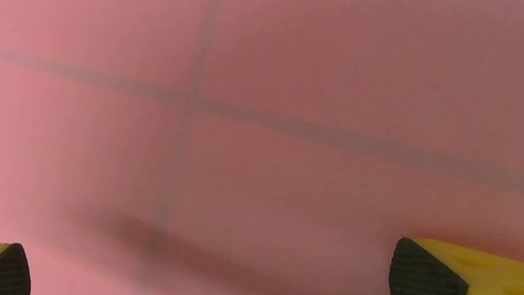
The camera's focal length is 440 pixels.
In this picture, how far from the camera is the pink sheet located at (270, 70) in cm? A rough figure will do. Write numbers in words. eleven centimetres
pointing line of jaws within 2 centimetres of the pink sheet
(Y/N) N
